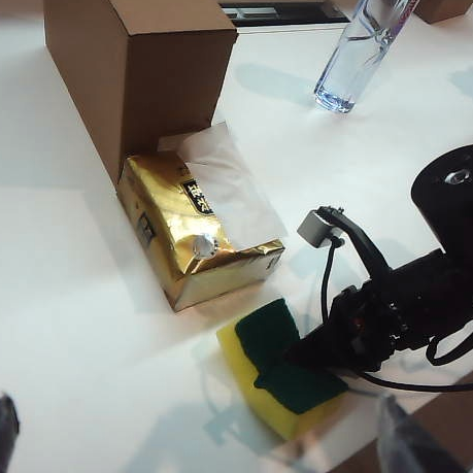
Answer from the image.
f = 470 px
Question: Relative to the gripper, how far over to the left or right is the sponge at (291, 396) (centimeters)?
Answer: Maybe 4.6 cm to the right.

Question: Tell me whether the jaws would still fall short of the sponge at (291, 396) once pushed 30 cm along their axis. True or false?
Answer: false

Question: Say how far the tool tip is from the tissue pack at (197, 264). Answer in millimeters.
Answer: About 277 mm from the tissue pack at (197, 264).

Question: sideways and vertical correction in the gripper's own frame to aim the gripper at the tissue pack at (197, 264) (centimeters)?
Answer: Move the gripper 2.8 cm to the left and 12.6 cm down.

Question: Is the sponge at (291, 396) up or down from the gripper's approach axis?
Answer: In the end effector's frame, pointing straight at the sponge at (291, 396) requires the gripper to move down.

